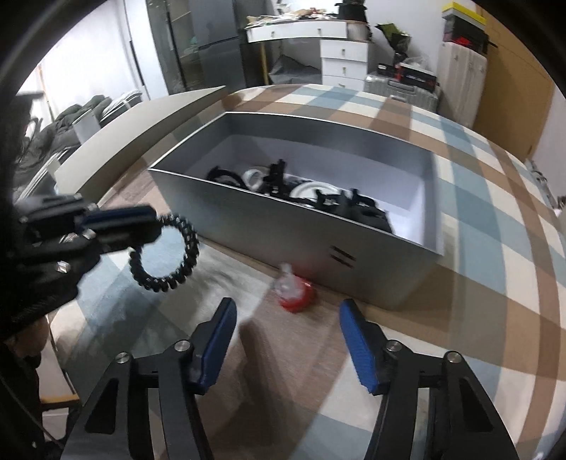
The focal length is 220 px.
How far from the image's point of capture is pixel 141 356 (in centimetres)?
11.3

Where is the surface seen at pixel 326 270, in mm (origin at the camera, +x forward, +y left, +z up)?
(121, -21, -14)

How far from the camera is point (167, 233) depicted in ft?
0.577

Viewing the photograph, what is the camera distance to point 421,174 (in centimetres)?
13.9

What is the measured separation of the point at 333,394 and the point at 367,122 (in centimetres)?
34.7

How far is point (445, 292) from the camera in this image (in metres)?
0.127

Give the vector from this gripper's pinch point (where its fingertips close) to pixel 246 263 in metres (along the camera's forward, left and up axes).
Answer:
(0.024, 0.031, 0.024)

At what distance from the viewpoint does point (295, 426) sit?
89mm

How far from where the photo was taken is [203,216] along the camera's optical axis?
14.0 cm

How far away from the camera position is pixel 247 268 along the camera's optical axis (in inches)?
5.94

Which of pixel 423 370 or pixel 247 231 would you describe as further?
pixel 247 231

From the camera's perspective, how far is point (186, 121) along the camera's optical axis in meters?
0.296

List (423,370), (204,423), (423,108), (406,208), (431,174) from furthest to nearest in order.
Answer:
(423,108) > (406,208) > (431,174) > (204,423) > (423,370)

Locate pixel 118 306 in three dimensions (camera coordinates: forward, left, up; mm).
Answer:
(135, 142, -50)

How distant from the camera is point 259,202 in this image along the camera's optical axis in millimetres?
101

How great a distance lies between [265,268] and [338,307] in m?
0.056

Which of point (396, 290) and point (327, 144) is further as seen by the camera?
point (327, 144)

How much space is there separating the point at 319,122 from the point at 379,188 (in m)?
0.073

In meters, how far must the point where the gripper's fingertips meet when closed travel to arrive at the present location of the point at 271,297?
0.016

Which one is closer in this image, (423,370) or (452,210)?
(423,370)

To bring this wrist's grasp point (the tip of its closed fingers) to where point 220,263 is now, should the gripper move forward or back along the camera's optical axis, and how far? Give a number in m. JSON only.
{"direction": "forward", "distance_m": 0.025}

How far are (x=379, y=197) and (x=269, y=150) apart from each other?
0.110 m

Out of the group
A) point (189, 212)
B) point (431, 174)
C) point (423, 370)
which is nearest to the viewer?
point (423, 370)

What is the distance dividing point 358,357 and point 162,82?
3.191 meters

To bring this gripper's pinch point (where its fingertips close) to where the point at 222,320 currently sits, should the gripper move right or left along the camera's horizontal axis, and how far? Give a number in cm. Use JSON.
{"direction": "left", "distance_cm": 3.1}

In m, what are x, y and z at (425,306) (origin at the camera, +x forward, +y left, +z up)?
(0.123, -0.093, -0.042)

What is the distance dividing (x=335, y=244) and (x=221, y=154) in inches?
6.06
